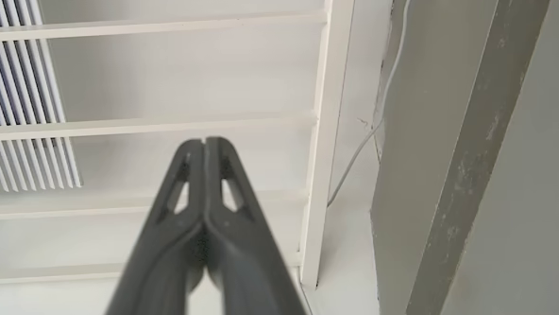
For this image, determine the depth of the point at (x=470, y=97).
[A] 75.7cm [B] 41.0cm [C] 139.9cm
[A]
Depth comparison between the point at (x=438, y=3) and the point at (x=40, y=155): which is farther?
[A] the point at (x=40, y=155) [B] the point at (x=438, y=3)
[A]
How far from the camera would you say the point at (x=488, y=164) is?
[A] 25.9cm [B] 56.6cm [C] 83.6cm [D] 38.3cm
[C]
